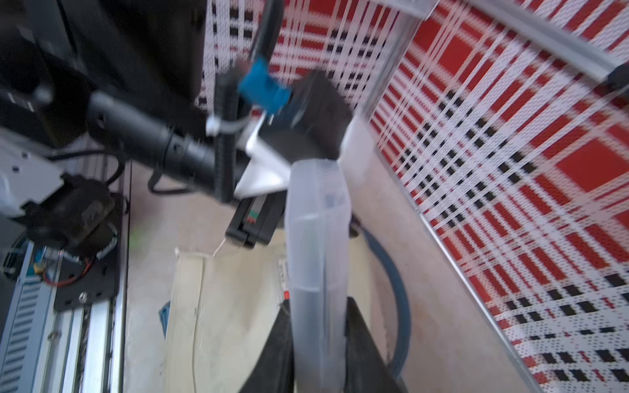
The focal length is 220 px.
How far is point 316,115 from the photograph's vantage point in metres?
0.088

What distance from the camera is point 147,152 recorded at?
0.495 ft

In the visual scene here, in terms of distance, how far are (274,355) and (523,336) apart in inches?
29.01

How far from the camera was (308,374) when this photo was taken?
7.0 cm

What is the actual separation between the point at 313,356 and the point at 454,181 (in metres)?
0.688

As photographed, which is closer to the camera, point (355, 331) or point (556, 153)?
point (355, 331)

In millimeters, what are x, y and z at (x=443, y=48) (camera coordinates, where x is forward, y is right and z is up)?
(589, 343, 363)

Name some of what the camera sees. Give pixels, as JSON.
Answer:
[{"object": "bag", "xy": [231, 307]}]

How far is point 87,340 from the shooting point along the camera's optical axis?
32.8cm

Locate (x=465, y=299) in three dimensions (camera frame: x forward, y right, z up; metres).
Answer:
(0.590, 0.402, -0.264)

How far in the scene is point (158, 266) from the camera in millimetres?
412

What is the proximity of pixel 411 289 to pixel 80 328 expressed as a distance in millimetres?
641

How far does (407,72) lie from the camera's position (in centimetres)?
69.3

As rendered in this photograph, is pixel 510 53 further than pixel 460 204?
No

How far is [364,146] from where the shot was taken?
4.26 inches

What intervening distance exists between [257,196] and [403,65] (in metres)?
0.738

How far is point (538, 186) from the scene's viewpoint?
469 mm
